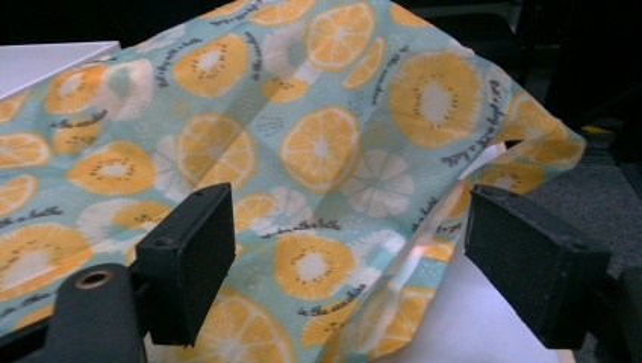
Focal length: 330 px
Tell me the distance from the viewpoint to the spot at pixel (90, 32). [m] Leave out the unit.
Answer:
1.415
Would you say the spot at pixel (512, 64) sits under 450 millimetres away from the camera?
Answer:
no
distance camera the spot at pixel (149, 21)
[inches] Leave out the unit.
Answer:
58.4
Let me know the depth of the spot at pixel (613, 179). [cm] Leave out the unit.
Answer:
111.7
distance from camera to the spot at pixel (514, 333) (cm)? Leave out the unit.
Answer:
16.0
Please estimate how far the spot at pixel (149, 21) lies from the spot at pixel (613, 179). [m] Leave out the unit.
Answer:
1.954
